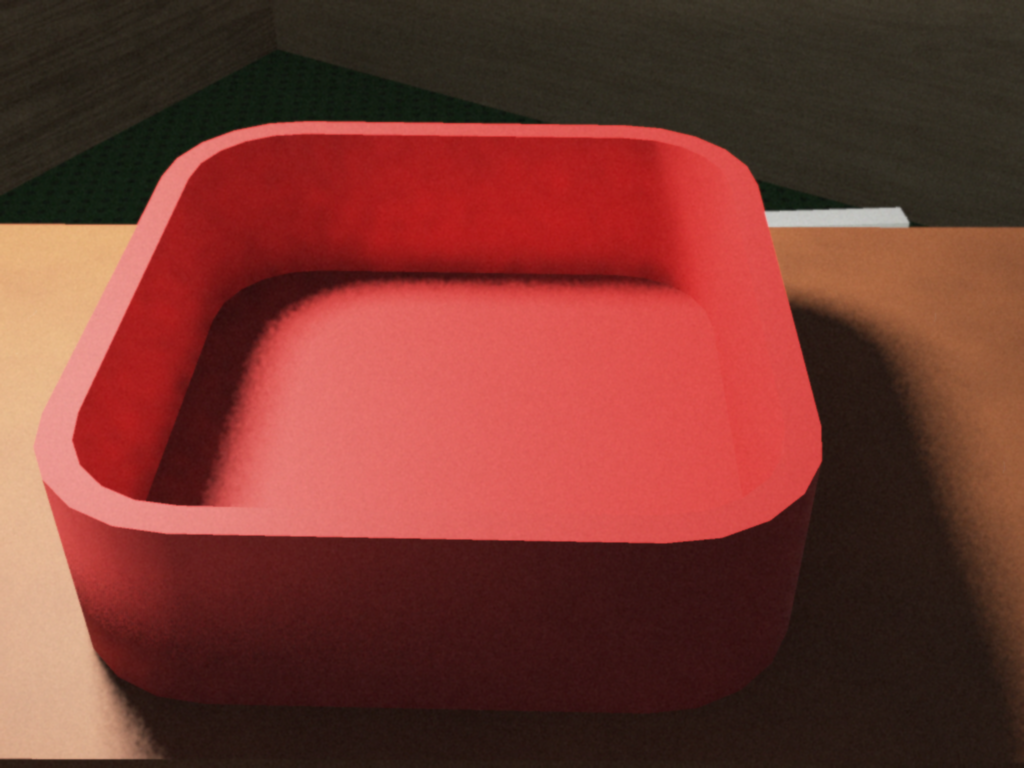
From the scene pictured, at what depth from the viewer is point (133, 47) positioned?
356.3 cm

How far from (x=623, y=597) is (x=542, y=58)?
3.47 metres

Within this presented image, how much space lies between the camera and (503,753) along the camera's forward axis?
0.24 metres

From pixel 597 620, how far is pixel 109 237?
0.23m

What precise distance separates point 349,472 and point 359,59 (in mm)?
3795

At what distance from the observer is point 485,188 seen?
35.7cm

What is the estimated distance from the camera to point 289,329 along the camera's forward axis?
0.35 metres

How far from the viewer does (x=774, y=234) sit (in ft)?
1.30

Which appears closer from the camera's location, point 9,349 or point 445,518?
point 445,518

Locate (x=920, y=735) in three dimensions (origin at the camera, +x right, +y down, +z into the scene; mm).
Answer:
(80, 69, 248)

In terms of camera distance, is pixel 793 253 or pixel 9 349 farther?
pixel 793 253

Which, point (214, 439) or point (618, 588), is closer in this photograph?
point (618, 588)

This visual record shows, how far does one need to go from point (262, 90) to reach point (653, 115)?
1.21 metres

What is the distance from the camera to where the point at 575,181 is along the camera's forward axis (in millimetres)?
355

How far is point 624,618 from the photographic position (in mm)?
235

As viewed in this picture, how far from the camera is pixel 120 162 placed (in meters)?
3.48

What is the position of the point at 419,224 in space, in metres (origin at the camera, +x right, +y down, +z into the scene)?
(-0.027, -0.046, 0.365)

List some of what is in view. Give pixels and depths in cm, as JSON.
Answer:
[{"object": "tray", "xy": [439, 393], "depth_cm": 32.8}]
